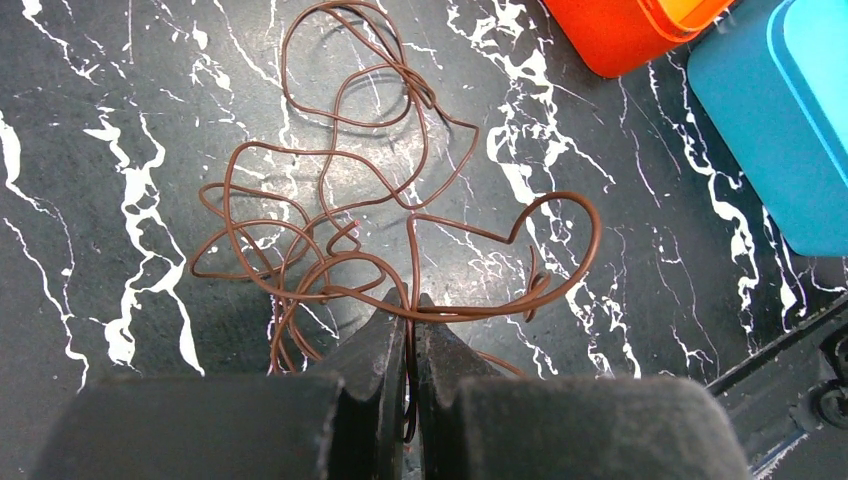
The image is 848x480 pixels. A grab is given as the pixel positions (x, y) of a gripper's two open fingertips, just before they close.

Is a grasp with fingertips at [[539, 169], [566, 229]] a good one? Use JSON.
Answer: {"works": true}

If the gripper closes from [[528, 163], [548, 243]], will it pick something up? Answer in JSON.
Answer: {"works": true}

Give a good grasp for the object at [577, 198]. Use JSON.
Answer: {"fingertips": [[532, 178], [548, 223]]}

